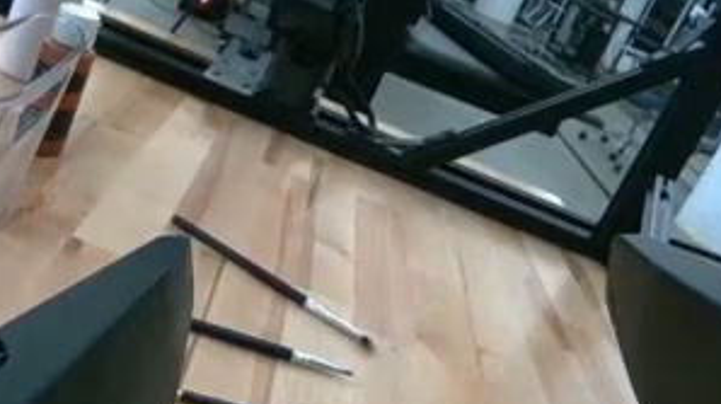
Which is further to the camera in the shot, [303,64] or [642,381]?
[303,64]

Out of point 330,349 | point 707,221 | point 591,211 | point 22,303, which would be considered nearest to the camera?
point 22,303

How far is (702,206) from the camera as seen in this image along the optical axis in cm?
388.1

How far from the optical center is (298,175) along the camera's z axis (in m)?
0.669

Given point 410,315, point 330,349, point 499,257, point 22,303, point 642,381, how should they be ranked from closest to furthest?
point 642,381 → point 22,303 → point 330,349 → point 410,315 → point 499,257

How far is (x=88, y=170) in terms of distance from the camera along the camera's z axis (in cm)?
51.6

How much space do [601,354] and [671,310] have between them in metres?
0.539

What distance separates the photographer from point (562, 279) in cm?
71.5

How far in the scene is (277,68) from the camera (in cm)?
74.6

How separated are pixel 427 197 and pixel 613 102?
0.207 meters

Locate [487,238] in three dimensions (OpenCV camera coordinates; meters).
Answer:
(0.116, 0.032, 0.731)

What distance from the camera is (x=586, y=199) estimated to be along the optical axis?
0.898m

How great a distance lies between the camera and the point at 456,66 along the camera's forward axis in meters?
1.193

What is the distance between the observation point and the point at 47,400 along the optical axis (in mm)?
65

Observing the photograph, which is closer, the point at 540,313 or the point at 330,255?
the point at 330,255

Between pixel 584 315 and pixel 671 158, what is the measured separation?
21.4 cm

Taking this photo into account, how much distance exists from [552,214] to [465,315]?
290mm

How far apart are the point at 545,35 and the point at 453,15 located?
327.3 centimetres

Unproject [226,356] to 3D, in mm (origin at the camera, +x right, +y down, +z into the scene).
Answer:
(-68, 77, 403)

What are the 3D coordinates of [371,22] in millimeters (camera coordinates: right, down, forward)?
(15, -258, 1111)

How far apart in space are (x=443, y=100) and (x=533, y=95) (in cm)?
13.7

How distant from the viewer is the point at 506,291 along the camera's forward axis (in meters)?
0.638

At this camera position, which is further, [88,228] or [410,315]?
[410,315]
